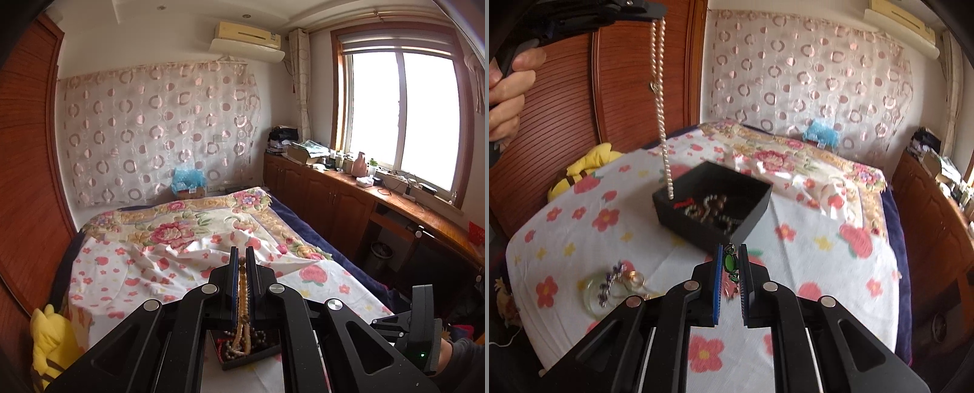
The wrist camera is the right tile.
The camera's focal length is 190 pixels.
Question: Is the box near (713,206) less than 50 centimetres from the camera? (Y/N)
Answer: Y

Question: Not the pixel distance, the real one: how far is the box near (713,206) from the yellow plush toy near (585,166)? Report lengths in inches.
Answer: roughly 22.2 inches

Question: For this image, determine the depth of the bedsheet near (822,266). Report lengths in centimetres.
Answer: It's about 22.9 centimetres away.

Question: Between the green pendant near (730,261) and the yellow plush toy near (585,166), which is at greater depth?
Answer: The yellow plush toy is farther.

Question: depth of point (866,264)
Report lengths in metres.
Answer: Maybe 0.229 metres.

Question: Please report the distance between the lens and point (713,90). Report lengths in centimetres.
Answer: Roughly 193.2 centimetres.

